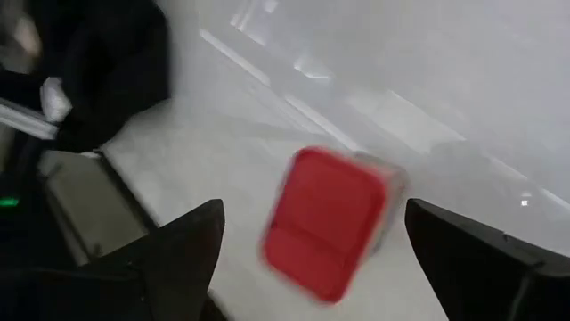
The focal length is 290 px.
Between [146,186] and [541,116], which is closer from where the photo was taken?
[541,116]

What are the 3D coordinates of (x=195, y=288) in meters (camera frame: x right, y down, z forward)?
(-0.027, 0.036, 0.082)

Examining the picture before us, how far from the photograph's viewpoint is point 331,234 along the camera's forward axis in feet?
0.430

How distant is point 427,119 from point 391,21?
7.2cm

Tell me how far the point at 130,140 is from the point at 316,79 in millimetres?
241

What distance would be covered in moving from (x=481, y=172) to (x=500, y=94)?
0.156 feet

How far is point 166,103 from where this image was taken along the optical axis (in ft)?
1.007

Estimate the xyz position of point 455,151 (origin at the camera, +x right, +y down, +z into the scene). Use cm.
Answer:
(10.3, -0.6, 18.0)

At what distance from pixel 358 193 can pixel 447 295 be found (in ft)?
0.174

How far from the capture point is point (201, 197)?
0.284 meters

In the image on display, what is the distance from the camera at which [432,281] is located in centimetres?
9.0

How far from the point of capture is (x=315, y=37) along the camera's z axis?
22.5cm

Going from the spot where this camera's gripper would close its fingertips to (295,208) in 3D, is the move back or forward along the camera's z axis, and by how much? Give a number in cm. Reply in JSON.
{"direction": "forward", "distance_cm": 2.7}

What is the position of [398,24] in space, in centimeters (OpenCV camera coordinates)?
(7.3, -9.3, 19.6)

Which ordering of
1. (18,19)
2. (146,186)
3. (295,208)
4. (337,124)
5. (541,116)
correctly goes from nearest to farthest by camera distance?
(295,208) → (541,116) → (337,124) → (146,186) → (18,19)

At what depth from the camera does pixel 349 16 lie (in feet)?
0.695

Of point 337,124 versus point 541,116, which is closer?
point 541,116

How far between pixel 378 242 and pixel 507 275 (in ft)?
0.474

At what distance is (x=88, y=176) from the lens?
0.387m

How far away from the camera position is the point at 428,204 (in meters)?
0.099

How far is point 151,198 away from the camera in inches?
12.64

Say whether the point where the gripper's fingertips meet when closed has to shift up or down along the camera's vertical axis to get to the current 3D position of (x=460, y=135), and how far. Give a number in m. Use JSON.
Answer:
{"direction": "up", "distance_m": 0.034}

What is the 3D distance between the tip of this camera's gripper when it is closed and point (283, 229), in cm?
3.6

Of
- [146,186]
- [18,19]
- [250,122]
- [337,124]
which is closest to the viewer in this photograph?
[337,124]

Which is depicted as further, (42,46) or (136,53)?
(42,46)

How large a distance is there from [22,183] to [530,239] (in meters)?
0.648

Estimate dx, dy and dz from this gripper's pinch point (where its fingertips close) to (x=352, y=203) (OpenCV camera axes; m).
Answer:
(0.017, 0.000, 0.019)
